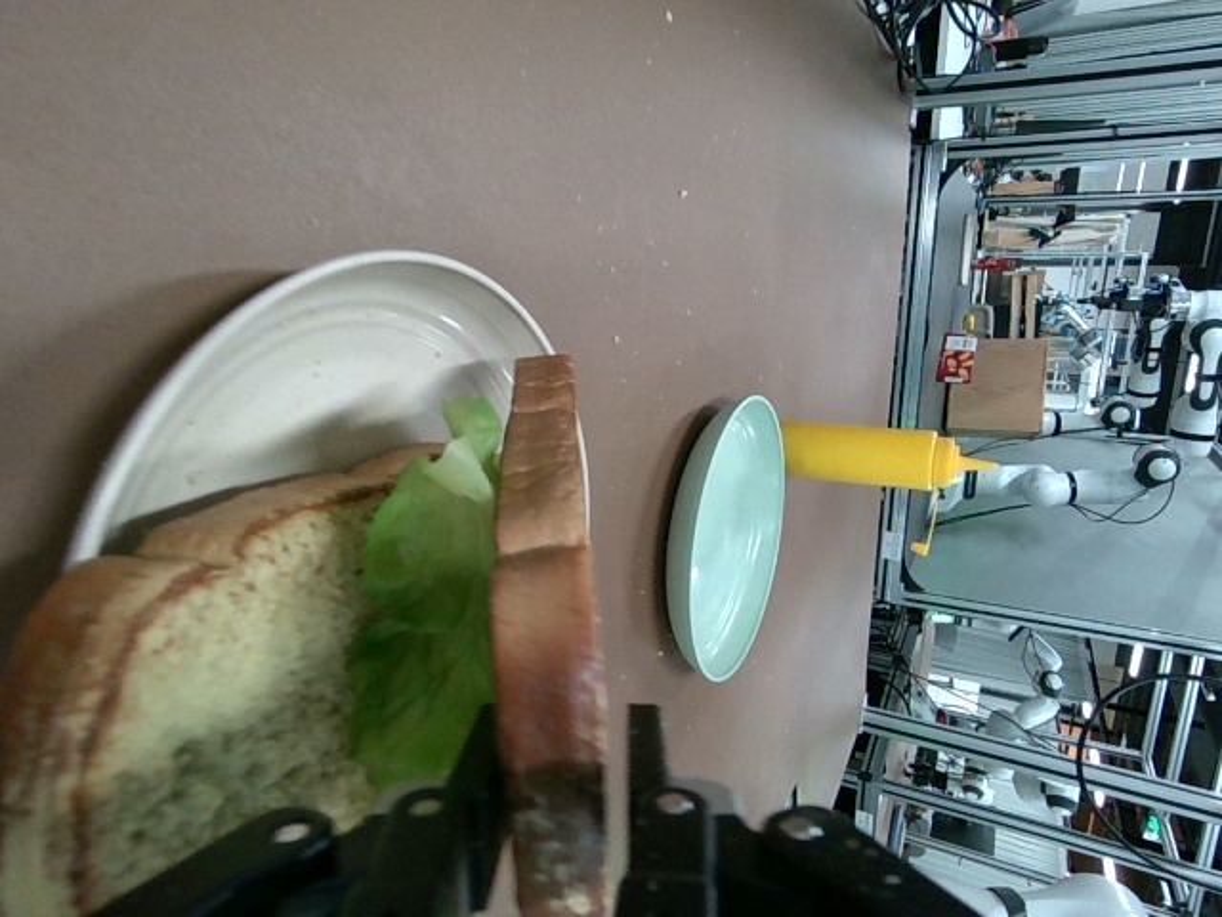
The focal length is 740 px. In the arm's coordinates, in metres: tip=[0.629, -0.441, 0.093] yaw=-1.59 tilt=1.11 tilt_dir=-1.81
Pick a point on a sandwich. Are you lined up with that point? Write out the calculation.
Sandwich: at (226, 673)
Spot straight below the gripper: (349, 674)
Gap right in the image ~ -0.036 m
Gap up in the image ~ 0.022 m
Image right, in the arm's axes = (cos(yaw), sin(yaw)) = (cos(-1.59), sin(-1.59)) = (-0.019, -1.000)
Image up, in the arm's axes = (-sin(yaw), cos(yaw)) = (1.000, -0.019)
Move = gap right * image right + gap up * image up = -0.036 * (-0.019, -1.000) + 0.022 * (1.000, -0.019) = (0.023, 0.036) m
New position = tip + move = (0.629, -0.441) + (0.023, 0.036) = (0.652, -0.405) m
Length of the move = sqrt(0.023**2 + 0.036**2) = 0.043 m
Lined up (within 0.02 m)? 0.043 >= 0.02, so no
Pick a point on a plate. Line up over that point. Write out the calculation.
Plate: at (722, 545)
Spot straight below the gripper: (349, 674)
Gap right in the image ~ 0.379 m
Gap up in the image ~ -0.111 m (measured in the arm's xy plane; from this camera angle, the point appears above the landing spot)
Image right, in the arm's axes = (cos(yaw), sin(yaw)) = (cos(-1.59), sin(-1.59)) = (-0.019, -1.000)
Image up, in the arm's axes = (-sin(yaw), cos(yaw)) = (1.000, -0.019)
Move = gap right * image right + gap up * image up = 0.379 * (-0.019, -1.000) + (-0.111) * (1.000, -0.019) = (-0.118, -0.377) m
New position = tip + move = (0.629, -0.441) + (-0.118, -0.377) = (0.511, -0.818) m
Length of the move = sqrt((-0.118)**2 + (-0.377)**2) = 0.395 m
Lined up before moving (within 0.02 m)? 0.395 >= 0.02, so no
